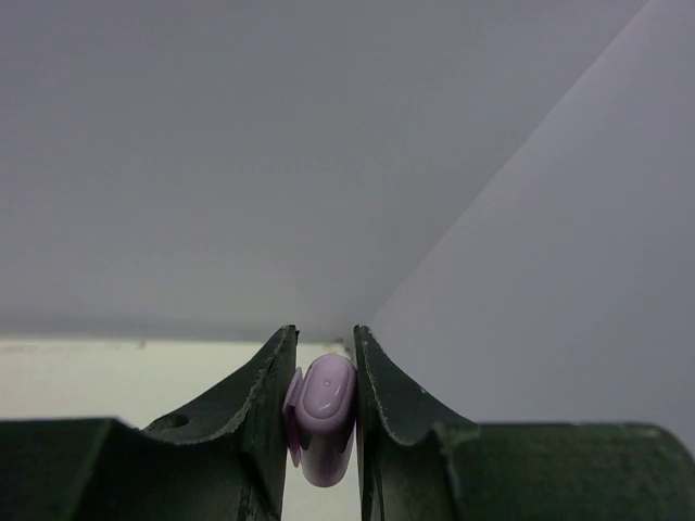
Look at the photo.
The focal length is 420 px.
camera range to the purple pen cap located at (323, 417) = 10.3 cm
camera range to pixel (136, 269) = 58.0 cm
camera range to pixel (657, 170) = 64.5 cm
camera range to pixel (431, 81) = 59.0 cm
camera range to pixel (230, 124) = 49.7 cm
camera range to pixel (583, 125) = 73.2 cm
